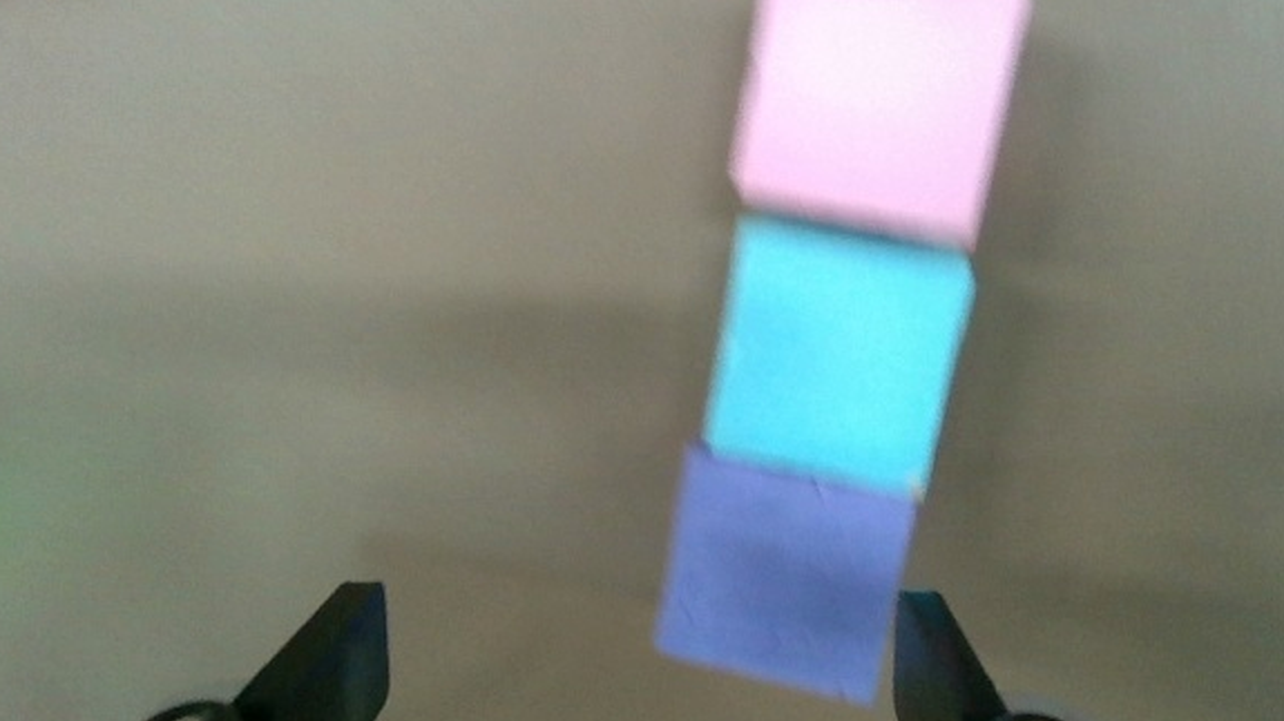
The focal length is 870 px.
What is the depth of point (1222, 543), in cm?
26.4
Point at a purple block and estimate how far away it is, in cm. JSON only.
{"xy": [787, 563], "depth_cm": 23.4}
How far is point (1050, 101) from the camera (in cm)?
25.0
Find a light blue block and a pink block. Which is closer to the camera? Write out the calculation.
Light blue block: at (840, 335), depth: about 21.9 cm
Pink block: at (885, 45), depth: about 19.7 cm
Comparison: 19.7 < 21.9
Answer: pink block
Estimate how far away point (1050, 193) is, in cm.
25.5
